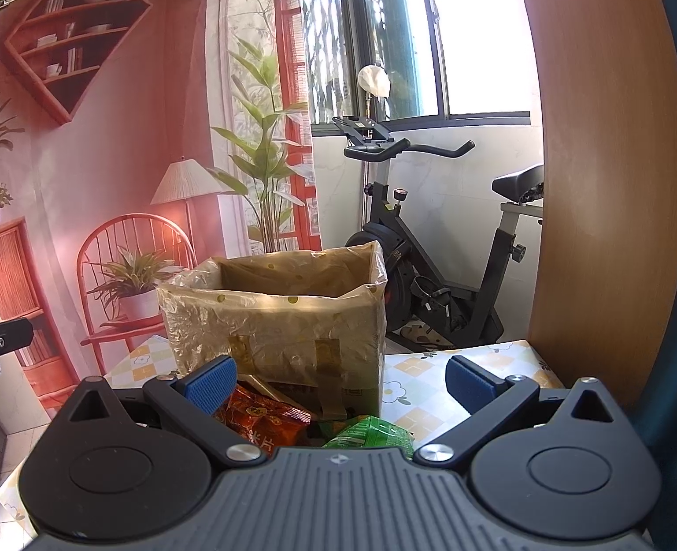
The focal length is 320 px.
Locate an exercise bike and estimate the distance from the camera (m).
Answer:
(410, 240), 1.179 m

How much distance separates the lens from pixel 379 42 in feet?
4.848

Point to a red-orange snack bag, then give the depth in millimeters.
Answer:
(263, 417), 334 millimeters

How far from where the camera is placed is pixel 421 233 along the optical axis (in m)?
1.462

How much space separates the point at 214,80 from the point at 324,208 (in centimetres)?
80.1

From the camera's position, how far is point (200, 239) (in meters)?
0.946

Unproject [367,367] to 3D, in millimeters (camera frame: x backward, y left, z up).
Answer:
(-354, -32, -102)

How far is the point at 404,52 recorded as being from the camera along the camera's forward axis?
140.3cm

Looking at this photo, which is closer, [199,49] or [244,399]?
[244,399]

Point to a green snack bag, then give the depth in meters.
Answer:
[368, 432], 0.312 meters

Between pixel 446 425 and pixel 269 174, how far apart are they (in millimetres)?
906

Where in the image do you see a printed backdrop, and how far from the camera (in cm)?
(121, 163), 73.9 cm

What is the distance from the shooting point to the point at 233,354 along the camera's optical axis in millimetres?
374

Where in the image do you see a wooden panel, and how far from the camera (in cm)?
(607, 185), 33.8 cm

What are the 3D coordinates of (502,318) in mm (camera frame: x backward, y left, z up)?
(-1208, -663, -171)

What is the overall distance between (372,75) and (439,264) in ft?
3.226

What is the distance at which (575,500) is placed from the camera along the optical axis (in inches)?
1.37

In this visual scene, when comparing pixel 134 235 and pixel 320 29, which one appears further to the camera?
pixel 320 29

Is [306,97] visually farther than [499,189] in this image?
Yes

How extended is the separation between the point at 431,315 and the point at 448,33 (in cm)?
123.4

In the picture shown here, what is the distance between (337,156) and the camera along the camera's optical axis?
4.840 ft

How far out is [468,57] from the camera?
110.2 centimetres
